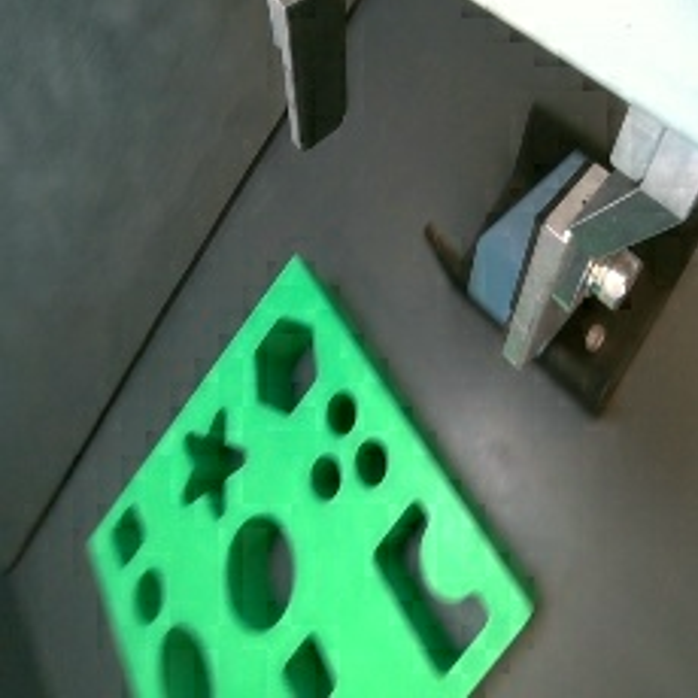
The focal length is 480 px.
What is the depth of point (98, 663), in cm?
38.9
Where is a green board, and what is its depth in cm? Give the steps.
Location: (292, 532)
Edges: (118, 652), (426, 446)
Span in the image = √((426 - 118)² + (652 - 446)²) = 371 px
Physical span ≈ 24.3 cm
Distance from the camera = focal length · physical span / span in the image = 480 · 24.3 / 371 = 31.4 cm
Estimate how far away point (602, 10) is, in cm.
6.8
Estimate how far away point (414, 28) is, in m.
0.41
